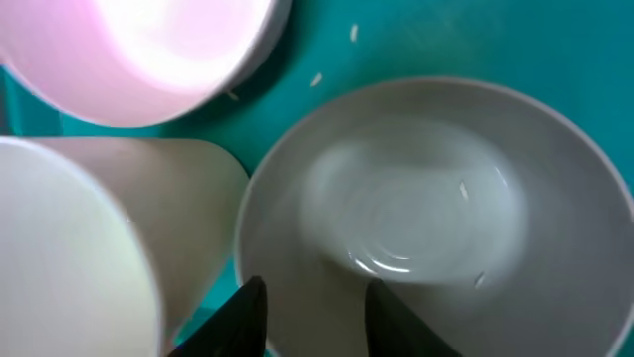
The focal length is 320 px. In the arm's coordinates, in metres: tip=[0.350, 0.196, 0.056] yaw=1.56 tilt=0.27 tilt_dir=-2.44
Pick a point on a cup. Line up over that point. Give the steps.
Cup: pixel (120, 206)
Spot straight below the gripper: (336, 226)
Offset right in the picture ≈ -0.041 m
Offset up in the picture ≈ 0.033 m
Picture right, in the arm's axes = (cos(yaw), sin(yaw)) = (cos(1.56), sin(1.56)) = (0.011, 1.000)
Picture up, in the arm's axes = (-sin(yaw), cos(yaw)) = (-1.000, 0.011)
Move = offset right × picture right + offset up × picture up = -0.041 × (0.011, 1.000) + 0.033 × (-1.000, 0.011) = (-0.033, -0.041) m
Target = tip + move = (0.350, 0.196) + (-0.033, -0.041) = (0.317, 0.155) m
Length of the move = √((-0.033)² + (-0.041)²) = 0.053 m
Lined up before the move (within 0.02 m)? 0.053 ≥ 0.02, so no
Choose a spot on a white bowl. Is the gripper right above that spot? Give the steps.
White bowl: pixel (124, 59)
Spot straight below the gripper: (336, 226)
Offset right in the picture ≈ -0.100 m
Offset up in the picture ≈ 0.075 m
Picture right, in the arm's axes = (cos(yaw), sin(yaw)) = (cos(1.56), sin(1.56)) = (0.011, 1.000)
Picture up, in the arm's axes = (-sin(yaw), cos(yaw)) = (-1.000, 0.011)
Move = offset right × picture right + offset up × picture up = -0.100 × (0.011, 1.000) + 0.075 × (-1.000, 0.011) = (-0.076, -0.099) m
Target = tip + move = (0.350, 0.196) + (-0.076, -0.099) = (0.274, 0.097) m
Length of the move = √((-0.076)² + (-0.099)²) = 0.125 m
Lined up (within 0.02 m)? 0.125 ≥ 0.02, so no
